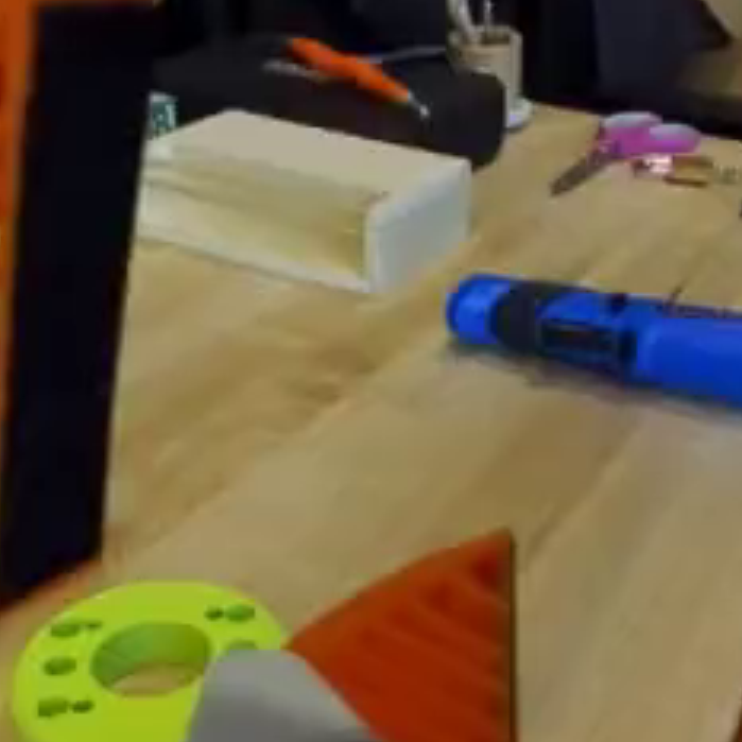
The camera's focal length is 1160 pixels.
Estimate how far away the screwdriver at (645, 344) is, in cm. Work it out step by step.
Physical size: about 4.8 cm
Opposite edges: (637, 391), (655, 297)
Size in pixels = sqrt((655 - 637)^2 + (391 - 297)^2) = 96 px
Depth = focal length * physical size / size in pixels = 1160 * 4.8 / 96 = 58.0 cm
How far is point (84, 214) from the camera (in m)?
0.161
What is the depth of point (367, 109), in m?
0.793
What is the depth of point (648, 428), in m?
0.563
